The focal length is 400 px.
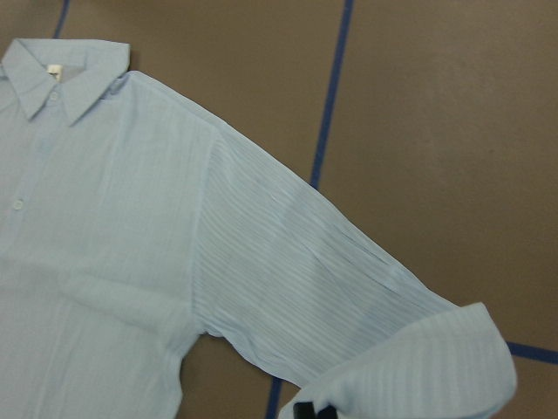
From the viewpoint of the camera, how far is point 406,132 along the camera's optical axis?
1.277 feet

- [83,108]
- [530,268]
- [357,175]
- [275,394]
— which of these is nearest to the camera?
[530,268]

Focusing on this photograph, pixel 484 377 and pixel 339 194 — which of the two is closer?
pixel 484 377

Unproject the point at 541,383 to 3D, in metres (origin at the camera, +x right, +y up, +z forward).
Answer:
(0.202, -0.135, 0.309)

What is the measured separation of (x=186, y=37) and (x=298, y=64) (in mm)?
153

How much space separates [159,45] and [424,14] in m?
0.311

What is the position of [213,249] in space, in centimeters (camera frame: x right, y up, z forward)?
(-6.7, -4.1, 40.4)

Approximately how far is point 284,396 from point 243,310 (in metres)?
0.084

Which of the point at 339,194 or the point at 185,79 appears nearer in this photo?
the point at 339,194

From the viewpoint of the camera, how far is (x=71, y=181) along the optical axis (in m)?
0.480

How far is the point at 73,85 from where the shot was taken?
51.9 centimetres

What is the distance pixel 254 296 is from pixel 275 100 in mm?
208

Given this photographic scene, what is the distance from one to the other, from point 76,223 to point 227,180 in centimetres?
19.2

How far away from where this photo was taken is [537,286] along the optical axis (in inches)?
12.86

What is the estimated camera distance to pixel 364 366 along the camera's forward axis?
19.4cm

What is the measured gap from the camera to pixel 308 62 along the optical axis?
0.438 m

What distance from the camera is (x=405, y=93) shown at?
39.9 centimetres

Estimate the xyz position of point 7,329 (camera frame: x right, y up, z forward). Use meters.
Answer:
(-0.306, -0.136, 0.450)

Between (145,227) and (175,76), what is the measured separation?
18.5 centimetres

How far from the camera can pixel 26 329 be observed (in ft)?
1.454

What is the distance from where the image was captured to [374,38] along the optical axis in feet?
1.389

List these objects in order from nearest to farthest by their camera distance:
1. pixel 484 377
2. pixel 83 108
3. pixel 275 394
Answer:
pixel 484 377
pixel 275 394
pixel 83 108

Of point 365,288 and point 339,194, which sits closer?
point 365,288
